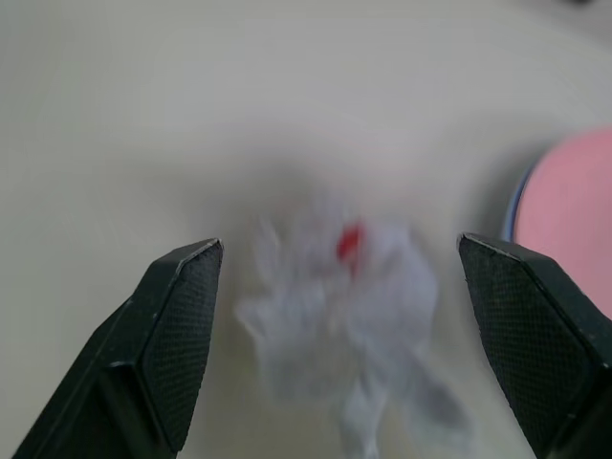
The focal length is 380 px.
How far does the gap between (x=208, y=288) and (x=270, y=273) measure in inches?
1.56

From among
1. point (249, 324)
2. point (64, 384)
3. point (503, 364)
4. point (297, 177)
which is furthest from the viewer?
point (297, 177)

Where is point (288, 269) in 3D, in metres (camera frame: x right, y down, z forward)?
(-0.005, 0.014, 0.128)

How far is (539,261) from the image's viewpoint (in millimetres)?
73

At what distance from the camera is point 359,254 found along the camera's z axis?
0.137 m

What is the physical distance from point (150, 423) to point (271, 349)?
0.050 m

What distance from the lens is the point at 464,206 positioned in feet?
0.560

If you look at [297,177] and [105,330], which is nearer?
[105,330]

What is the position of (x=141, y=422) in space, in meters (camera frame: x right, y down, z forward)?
(-0.026, 0.031, 0.061)

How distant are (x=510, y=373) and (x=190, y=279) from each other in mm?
67

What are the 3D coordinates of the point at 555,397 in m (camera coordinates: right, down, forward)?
(0.043, 0.028, 0.063)

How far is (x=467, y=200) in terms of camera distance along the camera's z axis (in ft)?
0.569

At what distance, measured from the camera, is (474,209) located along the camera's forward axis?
6.73 inches

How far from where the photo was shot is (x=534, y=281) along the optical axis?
69 mm

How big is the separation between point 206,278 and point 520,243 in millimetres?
120

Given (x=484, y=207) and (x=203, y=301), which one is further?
(x=484, y=207)

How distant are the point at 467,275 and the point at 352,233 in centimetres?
5.3

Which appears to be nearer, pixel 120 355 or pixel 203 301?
pixel 120 355

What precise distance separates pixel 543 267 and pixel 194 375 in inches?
2.81

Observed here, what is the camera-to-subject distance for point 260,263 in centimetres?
12.9

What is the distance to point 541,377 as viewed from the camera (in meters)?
0.066

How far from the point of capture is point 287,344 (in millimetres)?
111

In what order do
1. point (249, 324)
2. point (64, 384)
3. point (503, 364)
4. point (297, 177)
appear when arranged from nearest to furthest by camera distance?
point (64, 384) → point (503, 364) → point (249, 324) → point (297, 177)
